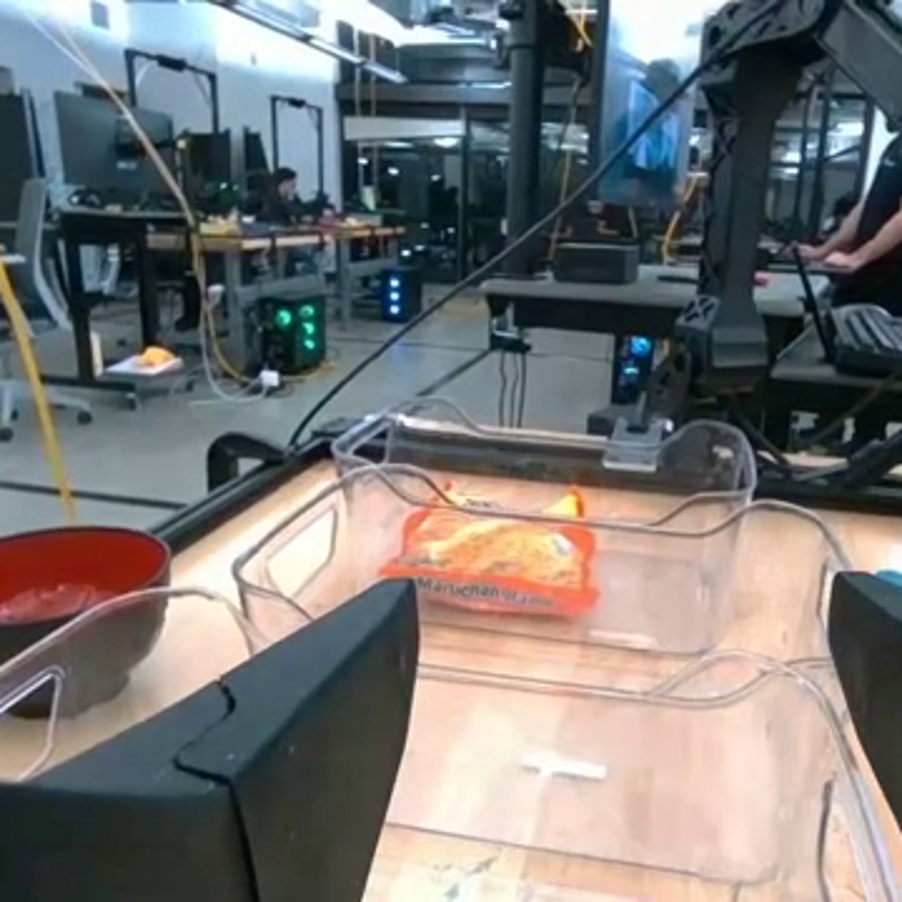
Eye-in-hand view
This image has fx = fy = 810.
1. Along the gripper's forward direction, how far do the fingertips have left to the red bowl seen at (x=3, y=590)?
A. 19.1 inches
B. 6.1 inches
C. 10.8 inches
C
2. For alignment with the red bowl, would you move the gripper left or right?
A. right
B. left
B
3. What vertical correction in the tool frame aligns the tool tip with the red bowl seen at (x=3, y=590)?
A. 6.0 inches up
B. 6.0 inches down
B
